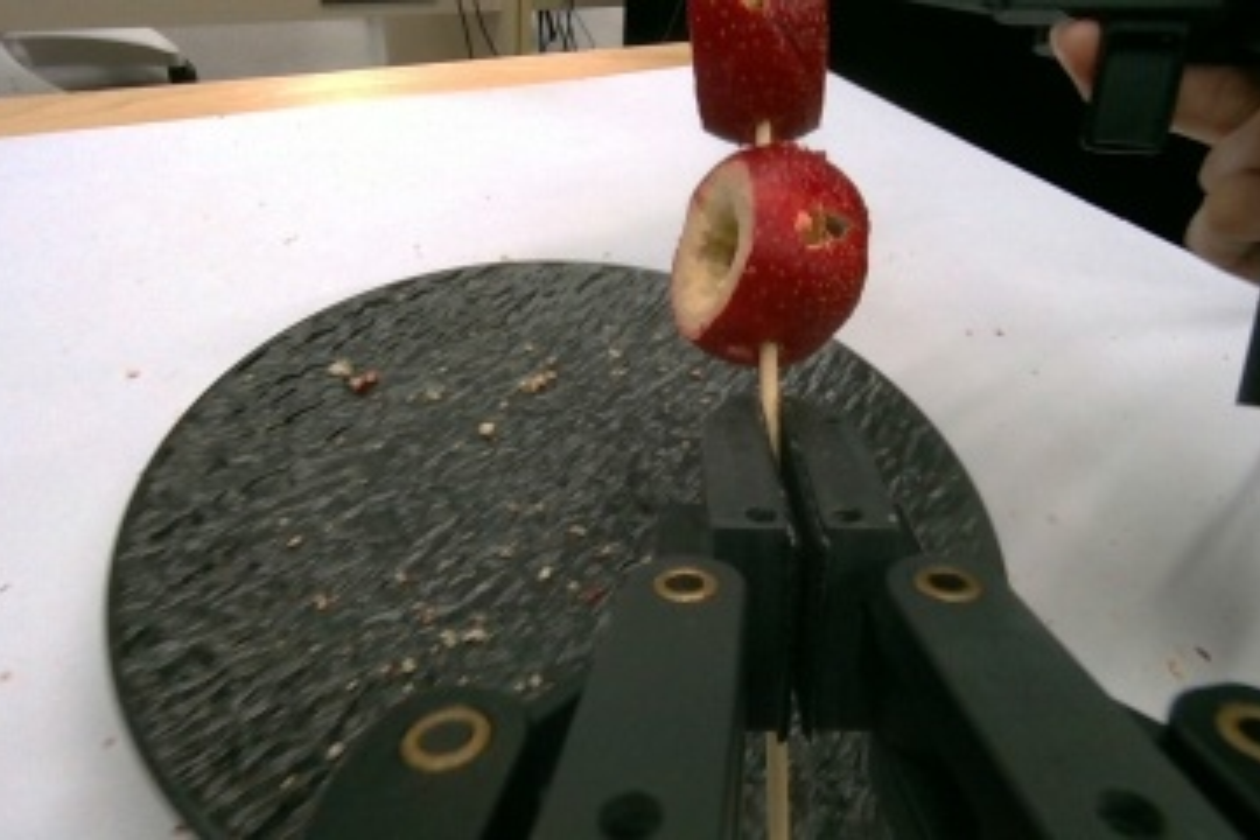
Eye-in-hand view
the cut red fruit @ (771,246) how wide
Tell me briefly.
About 1.0 inches.
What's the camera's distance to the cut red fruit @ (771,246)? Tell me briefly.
It's about 3.6 inches away.
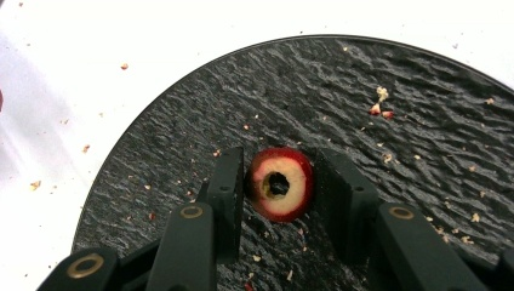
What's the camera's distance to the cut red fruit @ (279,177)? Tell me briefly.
It's about 3.5 inches away.
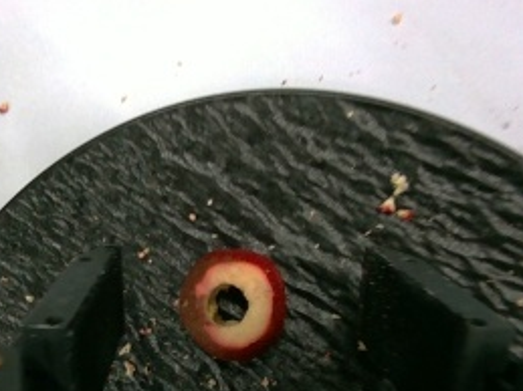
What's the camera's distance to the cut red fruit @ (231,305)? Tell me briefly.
It's about 4.4 inches away.
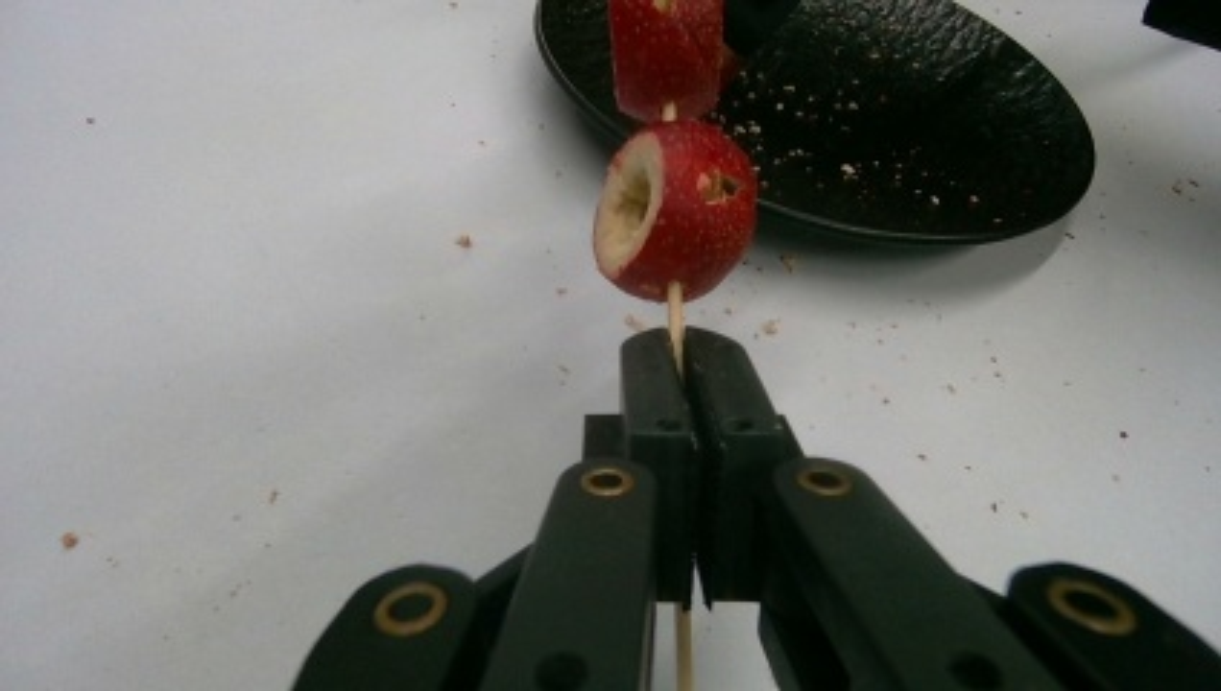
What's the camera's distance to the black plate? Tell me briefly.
It's about 9.3 inches away.
